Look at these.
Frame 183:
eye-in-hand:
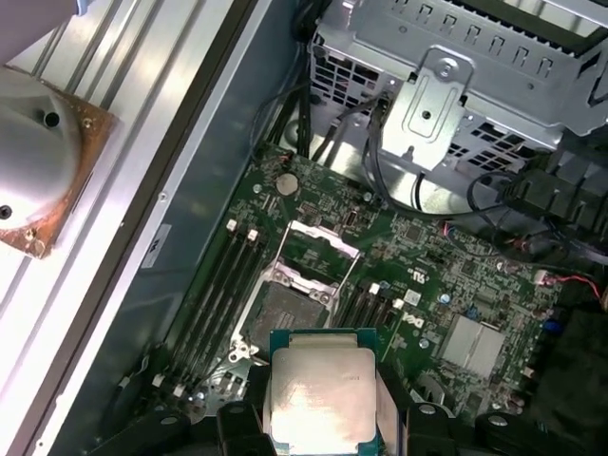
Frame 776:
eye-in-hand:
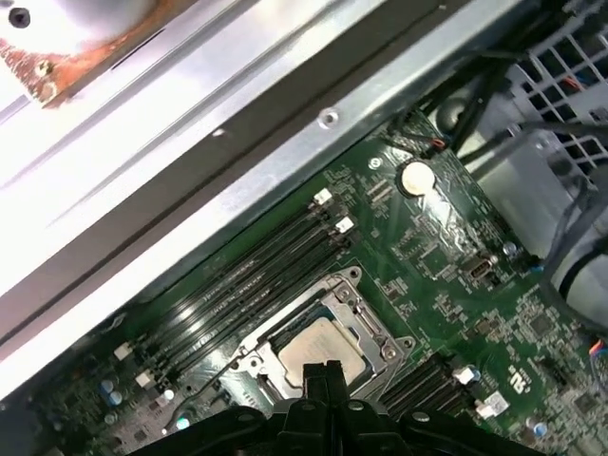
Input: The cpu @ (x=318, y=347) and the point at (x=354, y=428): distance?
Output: Around 13.1 cm, point to point.
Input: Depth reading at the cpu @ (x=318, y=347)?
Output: 22.7 cm from the camera.
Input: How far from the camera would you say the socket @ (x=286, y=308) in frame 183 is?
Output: The socket @ (x=286, y=308) in frame 183 sits about 33.5 cm away.
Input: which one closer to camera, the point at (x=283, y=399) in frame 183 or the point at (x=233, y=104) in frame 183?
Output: The point at (x=283, y=399) in frame 183, it seems.
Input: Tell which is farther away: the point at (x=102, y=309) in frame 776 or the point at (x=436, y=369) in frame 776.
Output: Looks like the point at (x=436, y=369) in frame 776.
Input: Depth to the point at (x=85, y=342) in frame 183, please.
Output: Looks like 18.9 cm.
